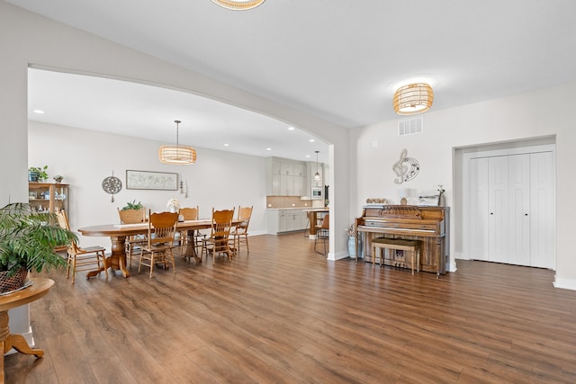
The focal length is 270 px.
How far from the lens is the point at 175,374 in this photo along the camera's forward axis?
1855mm

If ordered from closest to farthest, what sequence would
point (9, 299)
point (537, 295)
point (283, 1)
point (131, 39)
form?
1. point (9, 299)
2. point (283, 1)
3. point (131, 39)
4. point (537, 295)

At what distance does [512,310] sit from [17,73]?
501cm

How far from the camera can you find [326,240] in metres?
7.84

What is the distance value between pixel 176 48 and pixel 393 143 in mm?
4038

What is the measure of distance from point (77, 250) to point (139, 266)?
3.32 feet

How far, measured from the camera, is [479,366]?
192 cm

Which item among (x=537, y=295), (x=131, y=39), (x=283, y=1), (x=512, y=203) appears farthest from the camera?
(x=512, y=203)

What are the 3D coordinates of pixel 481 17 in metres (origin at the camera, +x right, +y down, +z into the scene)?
(1.63, -1.47, 2.30)

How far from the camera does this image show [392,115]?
16.4ft

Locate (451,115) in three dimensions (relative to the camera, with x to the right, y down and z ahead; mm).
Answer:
(2731, -1279, 4582)

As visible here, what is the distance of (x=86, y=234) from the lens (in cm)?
398

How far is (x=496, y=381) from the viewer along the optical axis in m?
1.77

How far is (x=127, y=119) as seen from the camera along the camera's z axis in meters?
5.22

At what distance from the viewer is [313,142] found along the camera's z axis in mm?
7223

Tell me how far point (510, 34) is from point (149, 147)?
23.6 feet

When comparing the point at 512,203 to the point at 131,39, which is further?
the point at 512,203

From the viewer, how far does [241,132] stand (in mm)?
6246

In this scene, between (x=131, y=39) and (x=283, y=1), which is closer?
(x=283, y=1)

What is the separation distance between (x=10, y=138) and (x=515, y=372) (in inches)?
158

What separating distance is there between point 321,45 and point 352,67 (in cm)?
63

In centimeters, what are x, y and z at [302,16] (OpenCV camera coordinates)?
(12, -147, 230)

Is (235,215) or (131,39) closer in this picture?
(131,39)
